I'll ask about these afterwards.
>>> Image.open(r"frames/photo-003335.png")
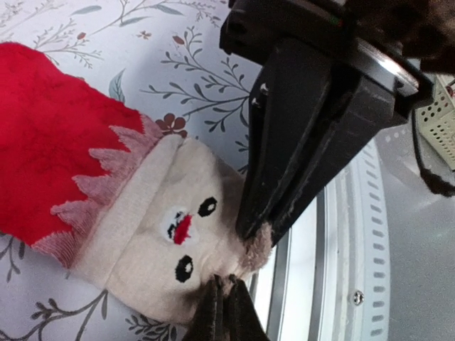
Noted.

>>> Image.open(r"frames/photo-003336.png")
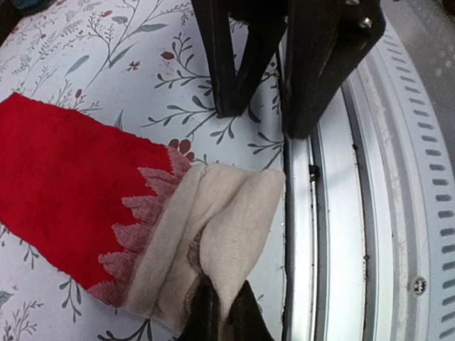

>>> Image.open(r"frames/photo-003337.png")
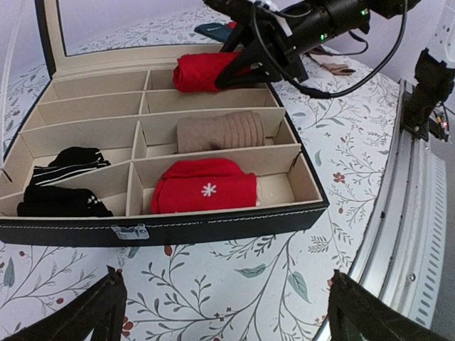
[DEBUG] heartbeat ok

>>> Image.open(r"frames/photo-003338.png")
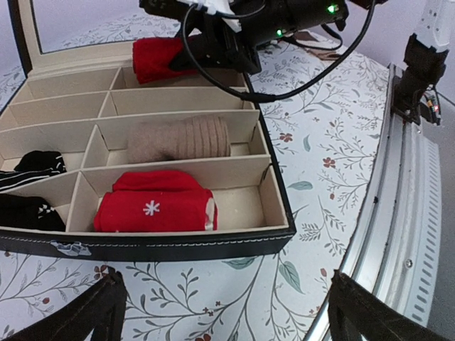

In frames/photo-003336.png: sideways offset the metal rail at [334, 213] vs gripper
0.056 m right
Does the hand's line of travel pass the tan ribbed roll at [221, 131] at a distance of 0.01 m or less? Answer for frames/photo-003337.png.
no
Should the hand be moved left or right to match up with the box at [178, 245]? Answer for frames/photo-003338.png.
left
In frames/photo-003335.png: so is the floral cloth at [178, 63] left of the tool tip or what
yes
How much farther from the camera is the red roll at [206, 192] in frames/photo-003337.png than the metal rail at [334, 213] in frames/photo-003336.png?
0.081 m
